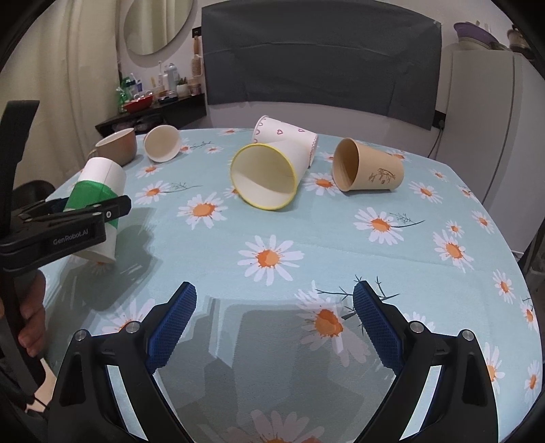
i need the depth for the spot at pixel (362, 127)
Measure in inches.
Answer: Around 33.2 in
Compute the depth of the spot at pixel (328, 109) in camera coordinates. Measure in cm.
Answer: Around 83.8 cm
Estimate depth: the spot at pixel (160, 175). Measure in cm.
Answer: Around 31.0 cm
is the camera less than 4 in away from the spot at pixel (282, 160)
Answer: No
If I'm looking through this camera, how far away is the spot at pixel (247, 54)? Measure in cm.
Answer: Around 74.0 cm
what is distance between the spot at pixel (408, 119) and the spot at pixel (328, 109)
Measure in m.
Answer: Around 0.397 m
